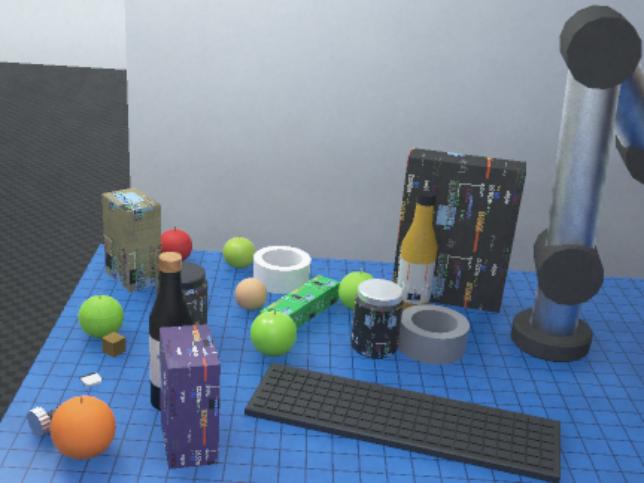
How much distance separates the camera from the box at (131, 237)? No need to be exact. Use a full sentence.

From the viewpoint of this photo, the box at (131, 237) is 1.5m away.

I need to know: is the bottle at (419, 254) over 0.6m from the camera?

yes

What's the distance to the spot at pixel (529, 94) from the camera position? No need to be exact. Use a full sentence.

Relative to the camera, the spot at pixel (529, 94) sits at a depth of 1.9m.

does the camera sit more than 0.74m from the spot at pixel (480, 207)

yes

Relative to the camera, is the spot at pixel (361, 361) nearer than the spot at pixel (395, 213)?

yes

